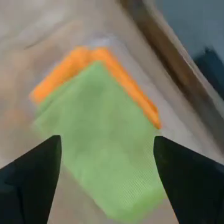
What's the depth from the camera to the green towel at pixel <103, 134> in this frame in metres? 0.209 meters.
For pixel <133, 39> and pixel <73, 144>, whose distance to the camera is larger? Pixel <133, 39>.
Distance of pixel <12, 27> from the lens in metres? 0.249 meters.
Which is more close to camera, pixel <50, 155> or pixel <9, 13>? Pixel <50, 155>.
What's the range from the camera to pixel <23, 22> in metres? 0.251 meters.
